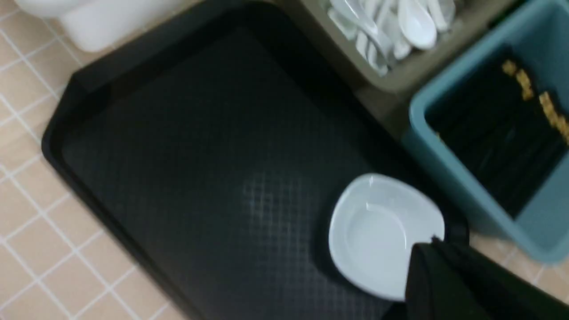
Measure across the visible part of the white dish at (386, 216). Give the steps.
Physical size: about 12.7 cm
Edges: (350, 282), (411, 186)
Apparent size = sqrt((411 - 350)^2 + (282 - 186)^2) = 114 px
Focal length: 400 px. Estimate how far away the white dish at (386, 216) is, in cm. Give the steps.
Distance from the camera = focal length * physical size / apparent size = 400 * 12.7 / 114 = 44.6 cm
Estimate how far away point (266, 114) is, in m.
0.46
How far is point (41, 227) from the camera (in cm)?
36.9
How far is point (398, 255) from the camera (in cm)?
44.5
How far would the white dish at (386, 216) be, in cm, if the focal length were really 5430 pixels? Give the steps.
Distance from the camera = focal length * physical size / apparent size = 5430 * 12.7 / 114 = 604.9 cm
